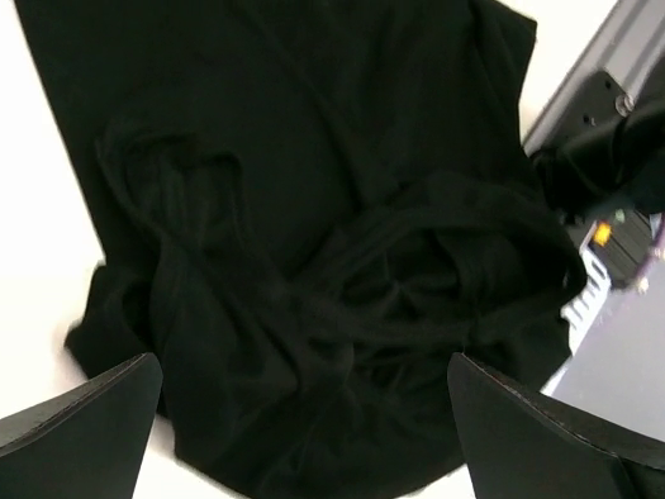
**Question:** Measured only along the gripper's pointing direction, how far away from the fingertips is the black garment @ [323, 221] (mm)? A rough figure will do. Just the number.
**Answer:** 158

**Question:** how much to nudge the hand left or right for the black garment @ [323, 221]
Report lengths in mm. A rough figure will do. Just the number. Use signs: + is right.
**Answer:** 11

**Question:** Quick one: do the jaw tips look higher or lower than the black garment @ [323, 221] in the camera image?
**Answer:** lower

